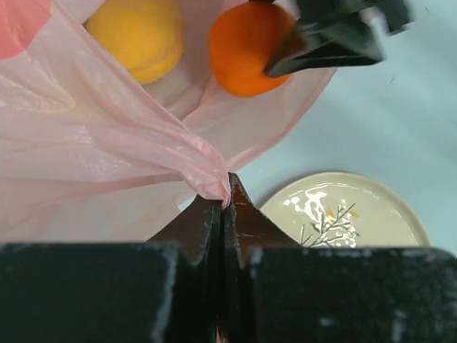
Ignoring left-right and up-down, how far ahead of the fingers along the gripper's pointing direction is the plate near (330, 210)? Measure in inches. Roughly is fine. 3 in
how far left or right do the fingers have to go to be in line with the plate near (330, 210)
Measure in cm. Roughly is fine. Right by 10 cm
